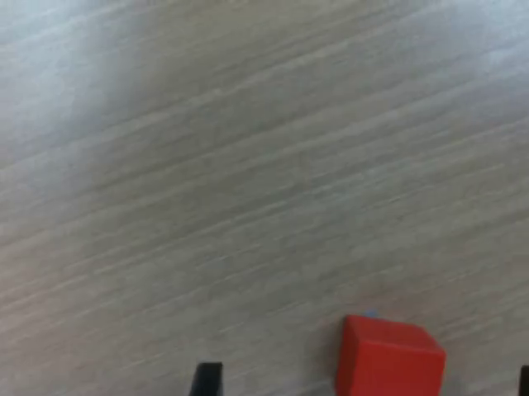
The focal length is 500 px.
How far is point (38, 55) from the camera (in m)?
0.165
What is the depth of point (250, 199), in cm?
16.8
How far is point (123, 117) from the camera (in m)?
0.166
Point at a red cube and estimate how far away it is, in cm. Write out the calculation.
Position in the image: (388, 358)
Edges: (339, 354), (443, 370)
Span in the image = √((443 − 339)² + (370 − 354)²) = 105 px
Physical span ≈ 3.3 cm
Distance = focal length × physical span / span in the image = 500 × 3.3 / 105 = 15.7 cm
